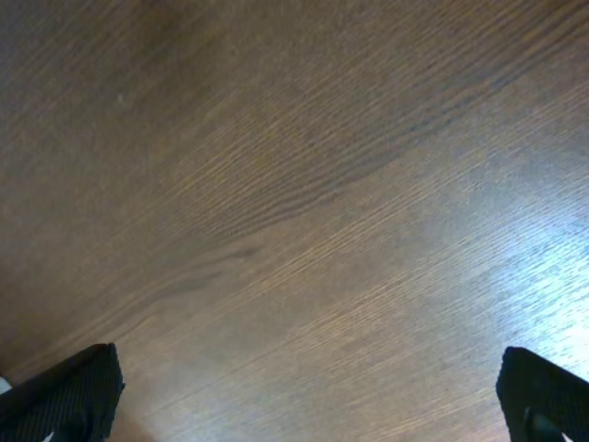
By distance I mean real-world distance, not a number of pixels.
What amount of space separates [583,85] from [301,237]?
199mm

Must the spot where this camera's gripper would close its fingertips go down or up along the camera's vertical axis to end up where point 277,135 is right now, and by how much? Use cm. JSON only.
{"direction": "up", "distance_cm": 9.2}

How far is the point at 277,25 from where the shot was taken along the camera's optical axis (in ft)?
0.82

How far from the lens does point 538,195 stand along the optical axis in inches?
9.88

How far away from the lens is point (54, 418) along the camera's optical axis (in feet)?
0.24

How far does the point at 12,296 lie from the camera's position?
343 mm

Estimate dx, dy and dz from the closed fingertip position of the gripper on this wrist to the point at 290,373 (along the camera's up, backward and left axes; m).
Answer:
(-0.088, -0.224, 0.006)

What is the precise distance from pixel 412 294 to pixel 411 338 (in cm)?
3.6

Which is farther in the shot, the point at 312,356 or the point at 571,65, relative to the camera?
the point at 312,356

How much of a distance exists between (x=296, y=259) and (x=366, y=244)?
0.05 m

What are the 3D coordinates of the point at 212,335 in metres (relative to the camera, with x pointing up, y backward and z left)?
(-0.092, -0.322, 0.065)

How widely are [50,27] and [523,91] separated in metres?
0.31

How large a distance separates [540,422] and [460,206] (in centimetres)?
19.9

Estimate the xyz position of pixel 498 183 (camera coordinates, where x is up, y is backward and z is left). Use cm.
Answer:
(2.4, -25.3, -13.2)

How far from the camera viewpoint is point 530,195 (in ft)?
0.83

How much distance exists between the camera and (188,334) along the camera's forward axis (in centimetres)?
32.5

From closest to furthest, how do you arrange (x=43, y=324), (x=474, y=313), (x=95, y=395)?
1. (x=95, y=395)
2. (x=474, y=313)
3. (x=43, y=324)

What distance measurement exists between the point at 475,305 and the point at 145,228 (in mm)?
249

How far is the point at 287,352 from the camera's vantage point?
12.38 inches

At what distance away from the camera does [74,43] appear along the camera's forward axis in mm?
275

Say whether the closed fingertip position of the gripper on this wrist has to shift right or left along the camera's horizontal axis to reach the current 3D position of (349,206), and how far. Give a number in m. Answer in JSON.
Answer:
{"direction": "right", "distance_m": 0.035}

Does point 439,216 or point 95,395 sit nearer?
point 95,395

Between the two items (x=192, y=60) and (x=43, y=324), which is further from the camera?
(x=43, y=324)

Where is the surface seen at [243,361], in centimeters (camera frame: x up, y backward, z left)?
(-11.4, -32.3, 4.1)

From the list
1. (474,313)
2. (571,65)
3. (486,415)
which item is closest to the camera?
(571,65)

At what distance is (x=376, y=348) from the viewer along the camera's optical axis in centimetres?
30.1

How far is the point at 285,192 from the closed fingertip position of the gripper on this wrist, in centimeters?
19.2
